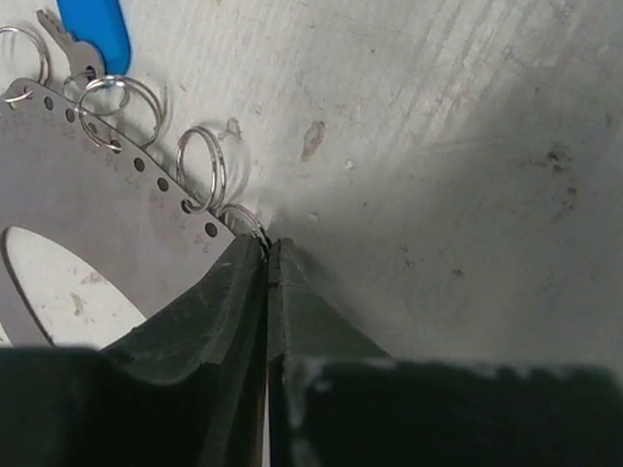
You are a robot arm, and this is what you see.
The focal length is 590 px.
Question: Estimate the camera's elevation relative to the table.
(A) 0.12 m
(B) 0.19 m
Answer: (A) 0.12 m

